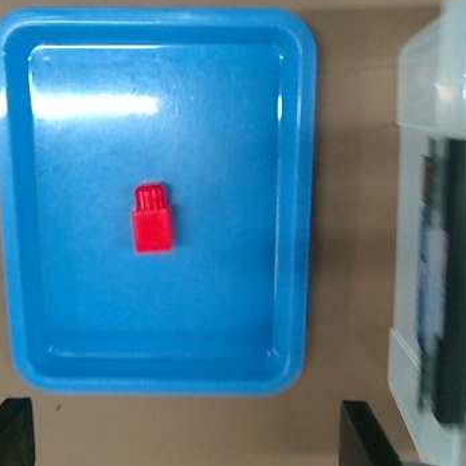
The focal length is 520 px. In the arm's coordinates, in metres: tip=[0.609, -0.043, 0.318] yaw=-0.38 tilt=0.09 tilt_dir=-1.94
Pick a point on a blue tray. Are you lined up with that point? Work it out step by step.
Blue tray: at (114, 100)
Where the gripper would land: (207, 242)
Gap right in the image ≈ -0.077 m
Gap up in the image ≈ 0.128 m
Image right, in the arm's axes = (cos(yaw), sin(yaw)) = (cos(-0.38), sin(-0.38)) = (0.929, -0.371)
Image up, in the arm's axes = (-sin(yaw), cos(yaw)) = (0.371, 0.929)
Move = gap right × image right + gap up × image up = -0.077 × (0.929, -0.371) + 0.128 × (0.371, 0.929) = (-0.024, 0.147) m
Goal = tip + move = (0.609, -0.043) + (-0.024, 0.147) = (0.585, 0.104) m
Length of the move = √((-0.024)² + 0.147²) = 0.149 m
Lined up (within 0.02 m)? 0.149 ≥ 0.02, so no
